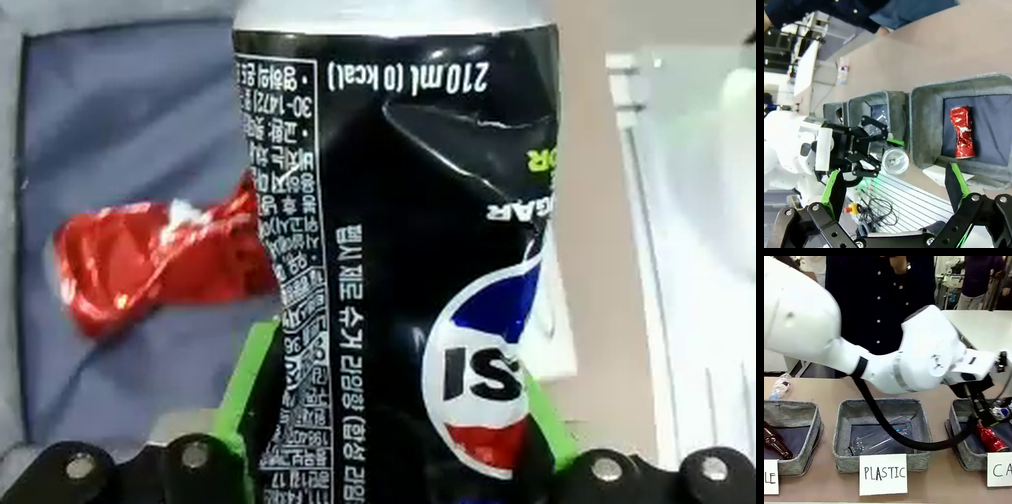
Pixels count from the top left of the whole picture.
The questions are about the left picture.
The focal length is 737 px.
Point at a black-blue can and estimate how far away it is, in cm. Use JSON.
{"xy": [401, 283], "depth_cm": 10.3}
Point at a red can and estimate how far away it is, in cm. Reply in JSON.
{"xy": [157, 260], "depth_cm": 28.6}
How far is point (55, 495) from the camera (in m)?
0.099
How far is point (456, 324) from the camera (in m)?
0.105
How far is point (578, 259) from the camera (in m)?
0.339
